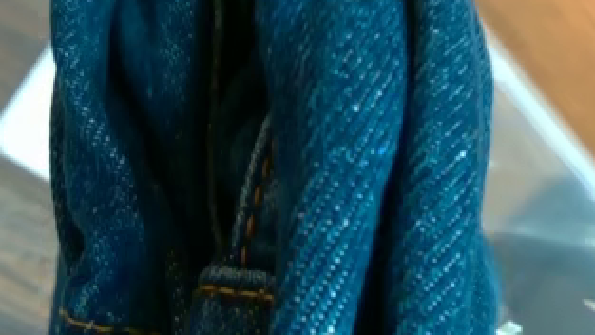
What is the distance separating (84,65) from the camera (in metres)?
0.08

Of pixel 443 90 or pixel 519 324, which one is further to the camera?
pixel 519 324

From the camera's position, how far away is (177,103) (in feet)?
0.28

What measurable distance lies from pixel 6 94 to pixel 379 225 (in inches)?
8.92

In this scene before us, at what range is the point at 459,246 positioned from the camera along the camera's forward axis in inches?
2.54

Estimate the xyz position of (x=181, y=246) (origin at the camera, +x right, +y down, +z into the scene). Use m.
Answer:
(-0.016, 0.011, 0.085)

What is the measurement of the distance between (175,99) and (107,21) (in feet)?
0.05

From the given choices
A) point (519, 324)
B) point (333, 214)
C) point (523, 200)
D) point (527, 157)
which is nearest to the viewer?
point (333, 214)

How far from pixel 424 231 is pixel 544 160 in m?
0.19

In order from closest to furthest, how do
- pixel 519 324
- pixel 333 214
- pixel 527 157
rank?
1. pixel 333 214
2. pixel 527 157
3. pixel 519 324

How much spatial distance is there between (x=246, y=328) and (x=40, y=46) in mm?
222

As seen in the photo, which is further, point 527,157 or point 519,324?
point 519,324

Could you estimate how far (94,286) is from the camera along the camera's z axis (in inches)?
3.33

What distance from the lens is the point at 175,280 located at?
84mm

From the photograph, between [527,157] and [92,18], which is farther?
[527,157]

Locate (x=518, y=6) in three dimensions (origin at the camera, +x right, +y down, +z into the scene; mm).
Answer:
(141, -102, 401)

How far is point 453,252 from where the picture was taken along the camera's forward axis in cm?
6.4

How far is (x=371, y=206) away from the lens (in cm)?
6.4

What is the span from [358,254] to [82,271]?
4.3 cm

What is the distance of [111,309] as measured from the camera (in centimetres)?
8.5

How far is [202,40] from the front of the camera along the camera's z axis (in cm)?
8.4

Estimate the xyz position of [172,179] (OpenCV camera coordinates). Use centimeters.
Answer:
(-1.7, 0.2, 8.6)
